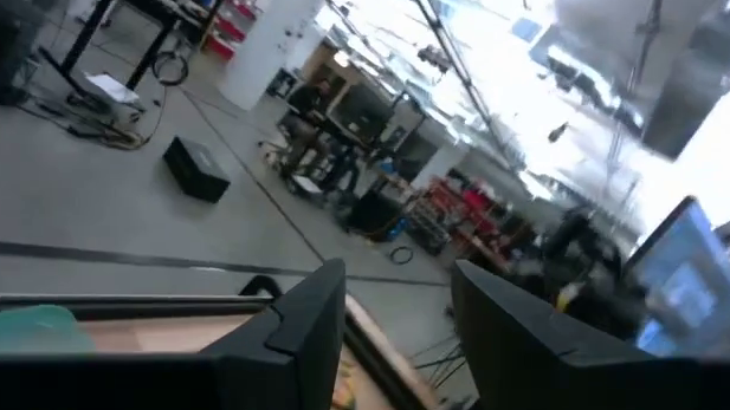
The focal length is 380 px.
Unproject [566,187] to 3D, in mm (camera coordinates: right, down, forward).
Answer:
(2513, -221, 4771)

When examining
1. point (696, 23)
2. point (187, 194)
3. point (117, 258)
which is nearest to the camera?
point (117, 258)

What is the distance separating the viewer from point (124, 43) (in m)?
4.008

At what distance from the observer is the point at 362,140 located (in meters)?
4.185

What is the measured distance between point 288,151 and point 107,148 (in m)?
2.135

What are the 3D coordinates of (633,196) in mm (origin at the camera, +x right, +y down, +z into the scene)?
(3089, -95, 4373)

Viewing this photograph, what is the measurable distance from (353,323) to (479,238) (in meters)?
4.642

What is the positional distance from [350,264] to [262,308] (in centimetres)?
324.0

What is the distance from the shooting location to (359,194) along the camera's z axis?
4755 mm

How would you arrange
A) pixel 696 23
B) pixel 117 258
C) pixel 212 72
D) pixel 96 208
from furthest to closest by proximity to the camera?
pixel 212 72 → pixel 696 23 → pixel 96 208 → pixel 117 258

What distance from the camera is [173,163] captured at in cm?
291.9

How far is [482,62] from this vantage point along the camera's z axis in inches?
181.42

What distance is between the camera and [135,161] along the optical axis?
270.3 cm

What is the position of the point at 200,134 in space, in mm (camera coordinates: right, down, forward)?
(-1650, -712, 3833)

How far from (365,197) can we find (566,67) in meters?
2.722

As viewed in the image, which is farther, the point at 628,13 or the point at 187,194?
the point at 628,13

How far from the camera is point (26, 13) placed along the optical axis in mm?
1974

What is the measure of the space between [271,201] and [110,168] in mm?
1596

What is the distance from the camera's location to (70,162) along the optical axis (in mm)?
2177

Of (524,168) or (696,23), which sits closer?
(696,23)

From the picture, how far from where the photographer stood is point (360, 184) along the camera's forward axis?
478.0cm

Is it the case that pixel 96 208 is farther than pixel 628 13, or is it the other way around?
pixel 628 13

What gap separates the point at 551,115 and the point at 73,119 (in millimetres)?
4747
